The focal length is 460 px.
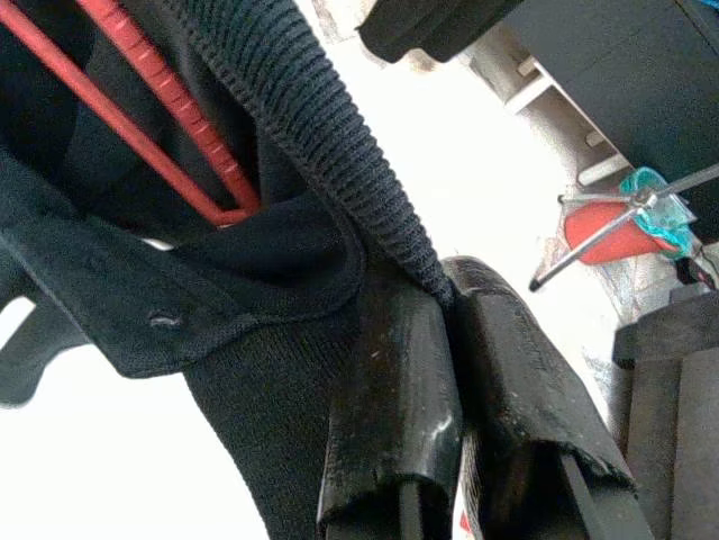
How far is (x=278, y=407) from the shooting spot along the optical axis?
0.319 feet

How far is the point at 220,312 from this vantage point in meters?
0.114

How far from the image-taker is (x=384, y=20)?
1026 mm

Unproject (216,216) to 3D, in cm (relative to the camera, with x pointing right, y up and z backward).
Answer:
(-4.5, 1.5, -14.1)

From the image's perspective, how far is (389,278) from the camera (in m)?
0.073

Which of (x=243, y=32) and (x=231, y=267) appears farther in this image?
(x=231, y=267)

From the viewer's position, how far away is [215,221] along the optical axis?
0.466ft

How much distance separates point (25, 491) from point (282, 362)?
0.740 m

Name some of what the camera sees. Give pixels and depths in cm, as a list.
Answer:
- black garment [260, 336]: 10.6 cm

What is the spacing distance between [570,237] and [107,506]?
123.3cm

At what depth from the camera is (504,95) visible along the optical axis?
4.583ft

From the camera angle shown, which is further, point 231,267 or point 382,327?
point 231,267

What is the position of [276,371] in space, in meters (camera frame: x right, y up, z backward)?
(-0.019, -0.024, -0.101)

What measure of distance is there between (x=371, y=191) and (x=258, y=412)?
0.194 ft

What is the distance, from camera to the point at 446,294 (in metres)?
0.072

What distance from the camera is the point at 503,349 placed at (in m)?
0.062

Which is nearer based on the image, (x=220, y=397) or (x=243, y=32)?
(x=243, y=32)

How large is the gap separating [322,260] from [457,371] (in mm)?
53
